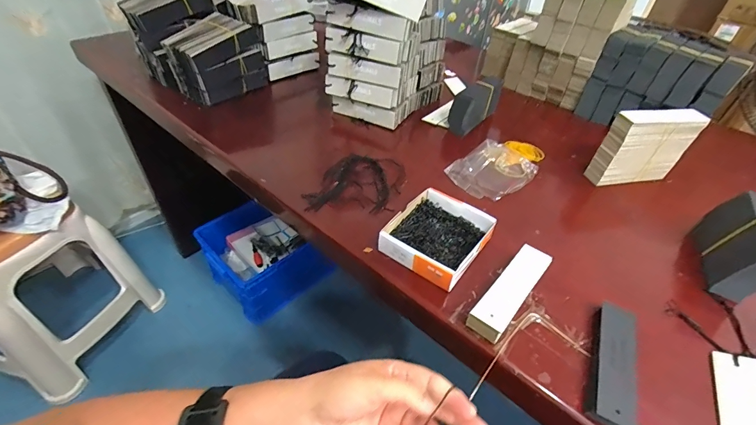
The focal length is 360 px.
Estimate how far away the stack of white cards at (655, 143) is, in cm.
54.5
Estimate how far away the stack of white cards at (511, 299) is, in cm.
38.6
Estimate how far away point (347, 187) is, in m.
0.512
